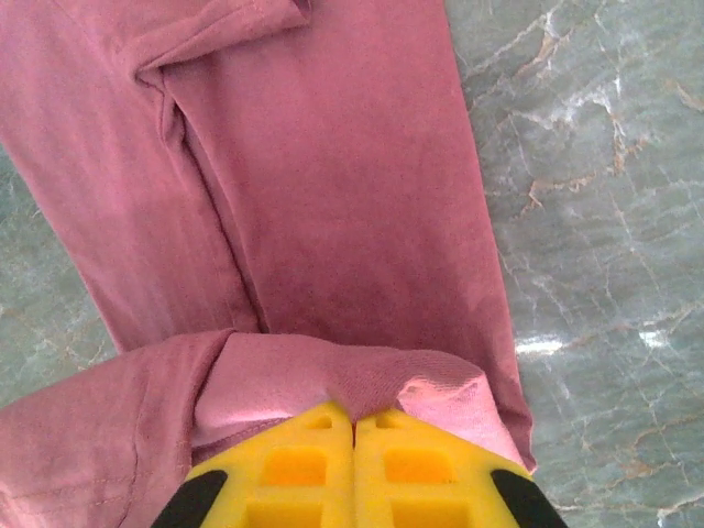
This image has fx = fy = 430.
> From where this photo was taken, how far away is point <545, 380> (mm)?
191
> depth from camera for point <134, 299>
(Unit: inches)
9.1
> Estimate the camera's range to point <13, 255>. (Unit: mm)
257
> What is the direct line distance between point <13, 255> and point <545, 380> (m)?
0.303
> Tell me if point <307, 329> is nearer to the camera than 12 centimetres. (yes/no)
No
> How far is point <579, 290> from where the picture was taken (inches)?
6.8
